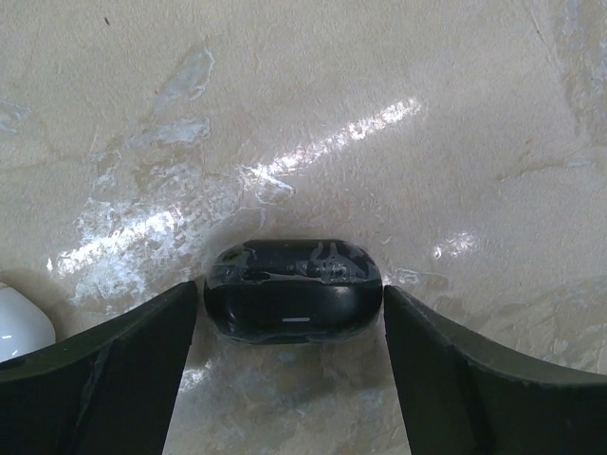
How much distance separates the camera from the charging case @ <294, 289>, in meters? 0.131 m.
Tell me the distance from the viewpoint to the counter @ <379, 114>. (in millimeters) 154 mm.
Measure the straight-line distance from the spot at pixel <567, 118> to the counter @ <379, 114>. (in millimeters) 85 mm.
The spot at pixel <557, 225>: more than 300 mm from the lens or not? Nope.
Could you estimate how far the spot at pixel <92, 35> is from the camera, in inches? 5.6 in.
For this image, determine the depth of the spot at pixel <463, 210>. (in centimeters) 16.0 cm.
